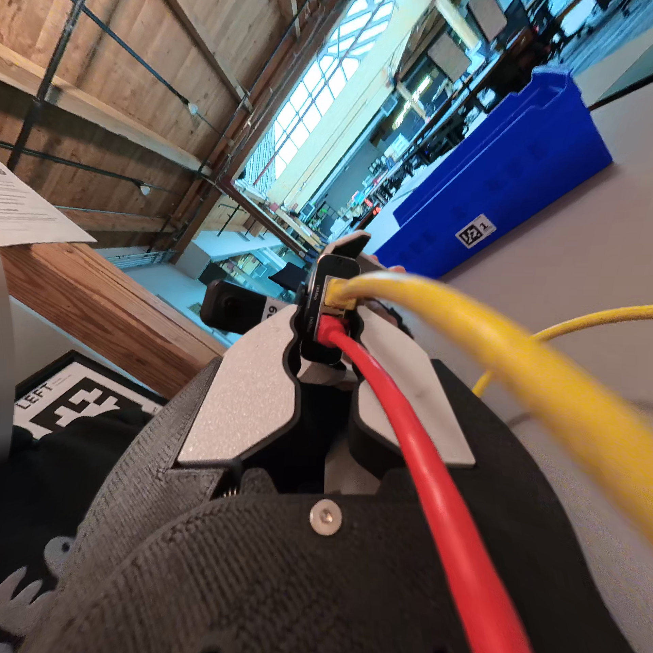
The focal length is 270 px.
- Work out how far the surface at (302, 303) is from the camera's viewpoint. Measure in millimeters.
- 135 mm
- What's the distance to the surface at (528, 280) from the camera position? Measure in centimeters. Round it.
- 27 cm
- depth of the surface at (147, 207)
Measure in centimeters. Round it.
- 450 cm
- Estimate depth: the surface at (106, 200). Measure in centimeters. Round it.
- 368 cm
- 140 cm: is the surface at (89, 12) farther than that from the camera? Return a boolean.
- True
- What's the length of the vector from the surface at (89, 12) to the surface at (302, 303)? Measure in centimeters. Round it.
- 362 cm
